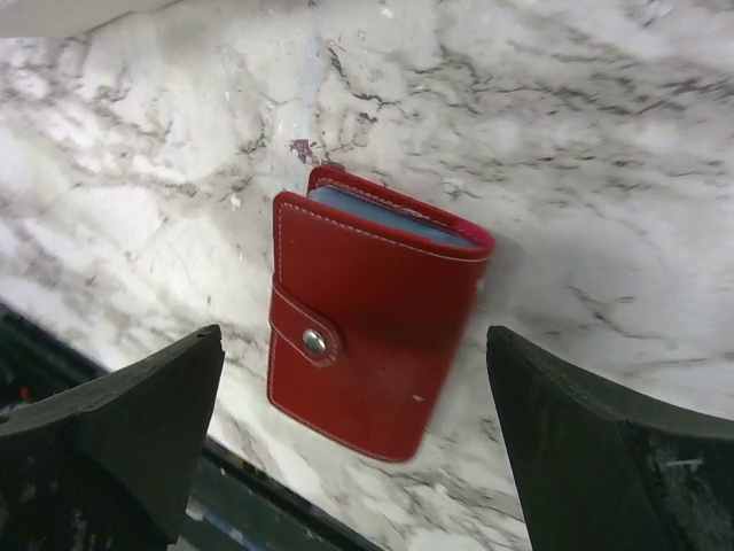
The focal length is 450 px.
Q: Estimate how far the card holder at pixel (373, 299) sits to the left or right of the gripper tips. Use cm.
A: right: 0.7cm
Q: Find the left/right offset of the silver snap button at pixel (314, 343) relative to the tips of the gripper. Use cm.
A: left: 1.6cm
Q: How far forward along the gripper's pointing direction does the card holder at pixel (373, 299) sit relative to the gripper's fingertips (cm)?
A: 1.3cm
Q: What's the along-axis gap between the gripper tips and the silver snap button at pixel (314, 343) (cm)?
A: 1.1cm
